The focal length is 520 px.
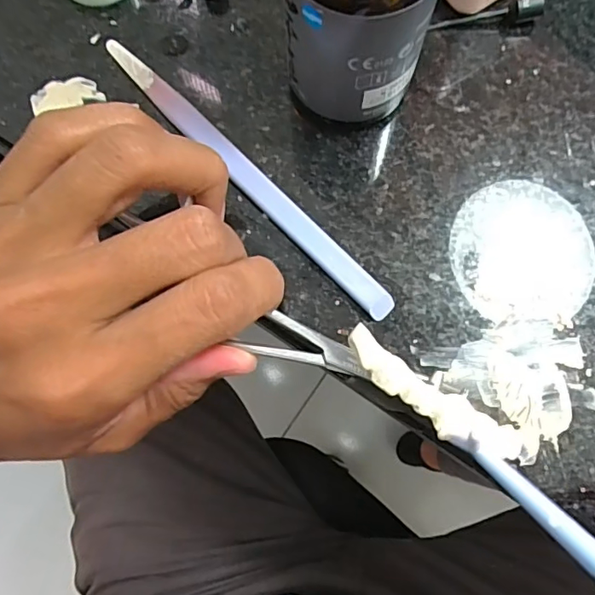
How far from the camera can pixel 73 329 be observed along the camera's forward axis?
13.0 centimetres

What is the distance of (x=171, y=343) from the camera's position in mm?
132

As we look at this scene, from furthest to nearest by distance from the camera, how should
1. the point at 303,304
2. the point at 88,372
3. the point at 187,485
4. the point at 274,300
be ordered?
the point at 187,485 → the point at 303,304 → the point at 274,300 → the point at 88,372

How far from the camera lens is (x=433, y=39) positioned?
194 millimetres

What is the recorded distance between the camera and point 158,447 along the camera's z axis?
418 mm

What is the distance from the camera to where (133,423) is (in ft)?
0.541

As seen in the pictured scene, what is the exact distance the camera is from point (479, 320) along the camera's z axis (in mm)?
174

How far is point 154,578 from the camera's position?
0.386m

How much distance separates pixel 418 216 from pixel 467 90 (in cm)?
5.2

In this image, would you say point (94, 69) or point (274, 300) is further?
point (94, 69)

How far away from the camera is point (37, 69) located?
0.195 metres

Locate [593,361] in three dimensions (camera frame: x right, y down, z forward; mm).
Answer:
(97, 21, 170)

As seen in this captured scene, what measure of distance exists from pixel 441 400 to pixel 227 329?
0.190 feet

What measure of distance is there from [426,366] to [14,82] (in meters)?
0.182

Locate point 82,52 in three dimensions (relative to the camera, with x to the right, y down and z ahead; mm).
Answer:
(-81, -92, 196)

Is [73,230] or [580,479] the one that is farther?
[580,479]

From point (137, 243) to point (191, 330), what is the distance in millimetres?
26

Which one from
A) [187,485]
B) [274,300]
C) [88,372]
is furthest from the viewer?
[187,485]

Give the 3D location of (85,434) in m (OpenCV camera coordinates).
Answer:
(-0.059, 0.038, 0.146)

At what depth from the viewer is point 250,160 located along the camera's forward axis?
18.3cm

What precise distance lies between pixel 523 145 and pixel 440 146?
3.0cm

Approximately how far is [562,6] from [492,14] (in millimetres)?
27

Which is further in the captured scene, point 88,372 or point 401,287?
point 401,287
